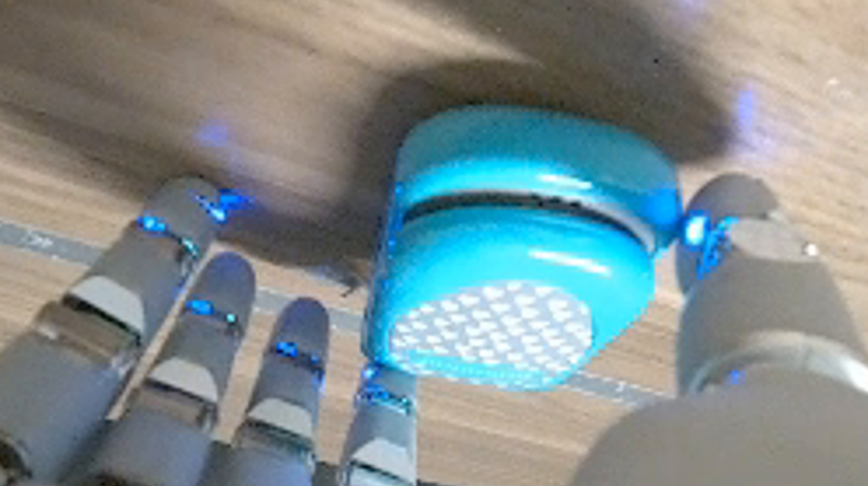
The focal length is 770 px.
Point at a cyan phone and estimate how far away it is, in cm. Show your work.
Pixel: (498, 277)
Edge pixels: (386, 225), (651, 273)
Apparent size = √((651 − 386)² + (273 − 225)²) = 269 px
True size ≈ 4.2 cm
Depth = focal length × true size ÷ apparent size = 770 × 4.2 ÷ 269 = 12.0 cm
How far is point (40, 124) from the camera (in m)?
0.163
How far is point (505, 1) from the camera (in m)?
0.116
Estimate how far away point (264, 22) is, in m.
0.126
